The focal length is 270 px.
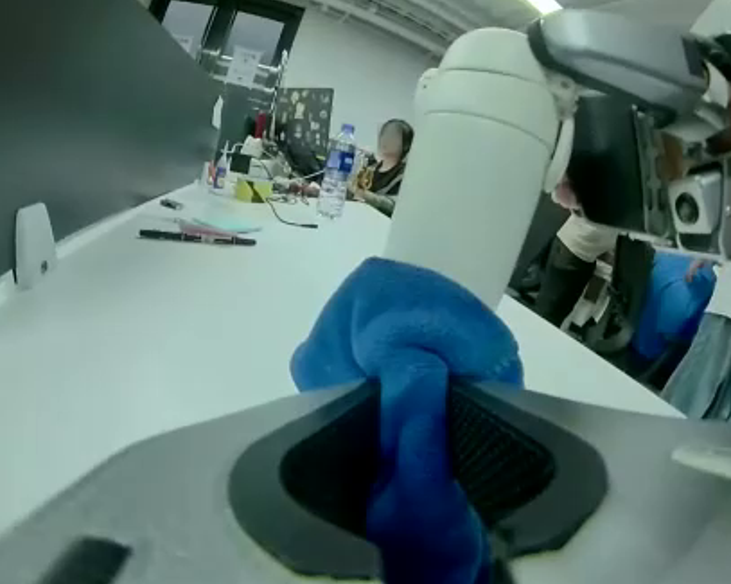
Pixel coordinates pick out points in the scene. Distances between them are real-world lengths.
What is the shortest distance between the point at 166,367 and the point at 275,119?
4.194 ft

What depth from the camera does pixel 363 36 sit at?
249.6cm

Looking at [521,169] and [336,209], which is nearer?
[521,169]

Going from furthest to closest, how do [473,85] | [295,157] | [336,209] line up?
1. [295,157]
2. [336,209]
3. [473,85]

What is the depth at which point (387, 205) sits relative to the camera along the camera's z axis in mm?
1416

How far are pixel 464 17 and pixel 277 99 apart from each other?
8.078ft

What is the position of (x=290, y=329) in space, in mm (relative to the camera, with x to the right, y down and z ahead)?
(-62, 32, 225)

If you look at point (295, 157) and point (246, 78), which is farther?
point (246, 78)

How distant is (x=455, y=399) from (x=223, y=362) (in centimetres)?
15.0

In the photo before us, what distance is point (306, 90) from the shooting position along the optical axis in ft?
3.003

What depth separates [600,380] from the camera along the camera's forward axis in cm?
24.1

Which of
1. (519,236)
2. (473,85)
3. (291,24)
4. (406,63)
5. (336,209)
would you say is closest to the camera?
(473,85)

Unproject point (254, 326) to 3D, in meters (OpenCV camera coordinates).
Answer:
(-0.089, 0.029, 0.217)

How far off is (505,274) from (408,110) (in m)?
3.845

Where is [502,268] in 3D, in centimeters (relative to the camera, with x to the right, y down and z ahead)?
(5.7, -0.9, 10.5)

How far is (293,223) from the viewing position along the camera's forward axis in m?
0.513

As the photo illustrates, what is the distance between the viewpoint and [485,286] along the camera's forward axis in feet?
0.350

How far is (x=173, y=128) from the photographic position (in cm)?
37.6

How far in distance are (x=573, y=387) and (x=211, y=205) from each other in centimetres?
62.0

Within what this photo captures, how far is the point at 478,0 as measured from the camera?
156.3 cm

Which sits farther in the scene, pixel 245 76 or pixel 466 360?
pixel 245 76

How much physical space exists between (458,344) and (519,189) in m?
0.065

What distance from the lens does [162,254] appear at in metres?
0.269
